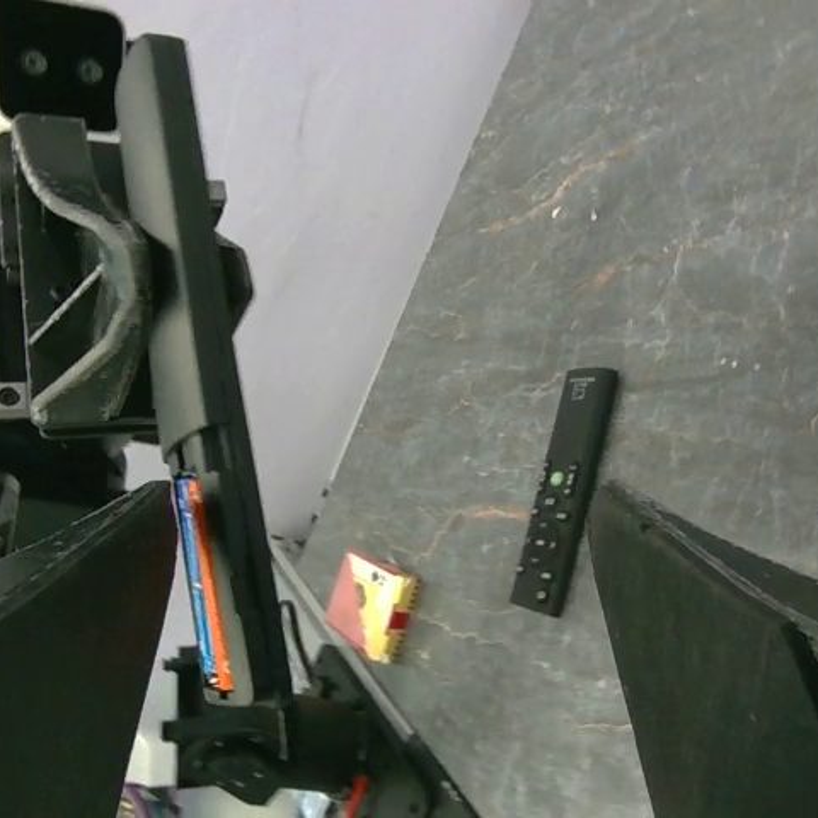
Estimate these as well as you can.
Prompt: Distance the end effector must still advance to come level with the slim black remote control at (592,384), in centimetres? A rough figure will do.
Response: 21 cm.

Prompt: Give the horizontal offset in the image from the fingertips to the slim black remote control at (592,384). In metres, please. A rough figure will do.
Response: 0.12 m to the right.

